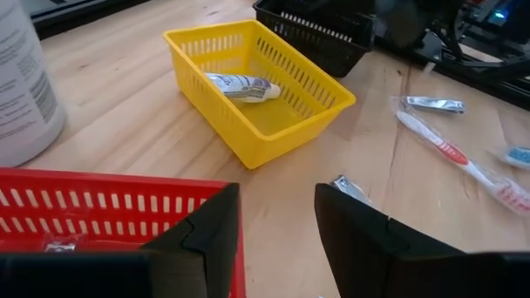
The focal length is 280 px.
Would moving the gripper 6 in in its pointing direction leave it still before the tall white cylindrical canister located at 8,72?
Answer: Nope.
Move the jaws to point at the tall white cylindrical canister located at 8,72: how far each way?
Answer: Left by 6.0 in; up by 1.6 in.
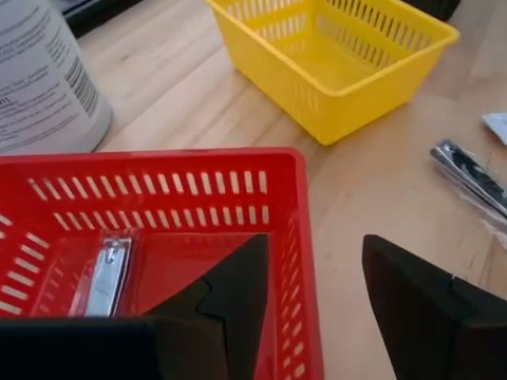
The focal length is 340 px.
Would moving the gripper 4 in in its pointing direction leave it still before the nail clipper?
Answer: Nope.
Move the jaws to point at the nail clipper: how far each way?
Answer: Left by 3.9 in; down by 1.7 in.
